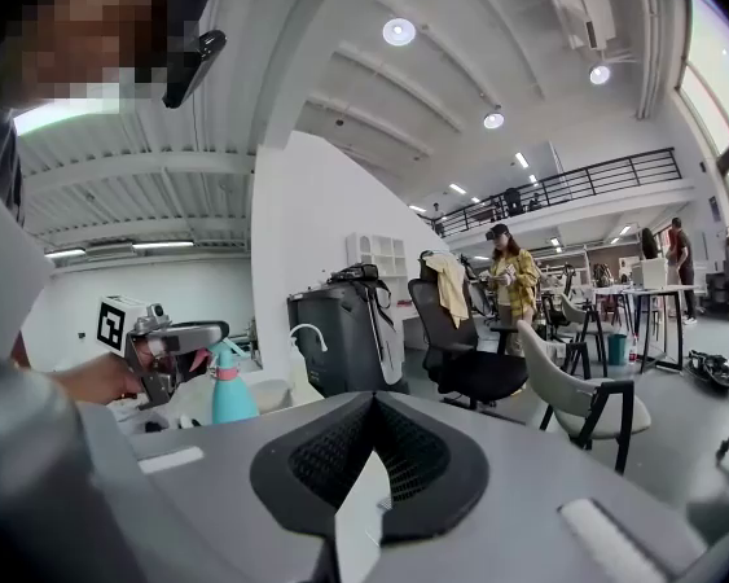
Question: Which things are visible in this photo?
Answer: The photo shows people, chairs, tables, spray bottles, a large dark container, wall shelving, a hand-held device with a square marker, and a railed balcony.

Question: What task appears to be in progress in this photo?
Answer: Someone appears to be operating a hand-held device with a square marker near spray bottles, although the exact task is unclear.

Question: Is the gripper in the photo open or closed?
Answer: It is not clear from this view.

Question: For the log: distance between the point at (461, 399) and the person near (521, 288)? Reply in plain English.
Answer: 3.2 ft or so.

